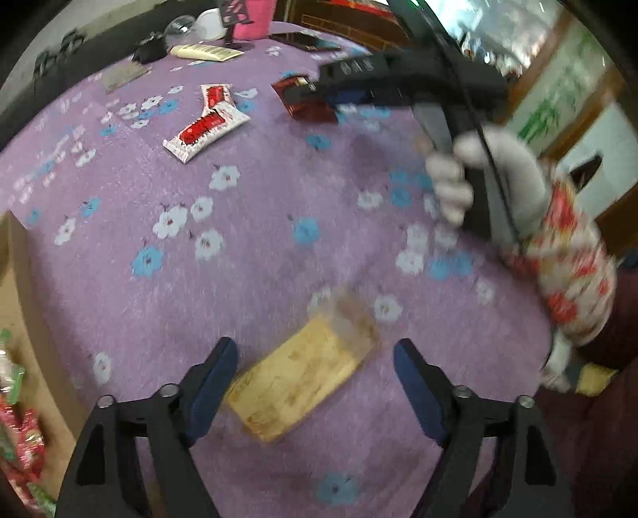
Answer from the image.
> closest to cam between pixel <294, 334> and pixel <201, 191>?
pixel <294, 334>
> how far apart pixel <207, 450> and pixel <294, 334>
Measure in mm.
83
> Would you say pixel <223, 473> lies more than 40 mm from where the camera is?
Yes.
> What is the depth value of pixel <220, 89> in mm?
181
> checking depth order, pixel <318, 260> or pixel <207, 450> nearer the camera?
pixel <207, 450>
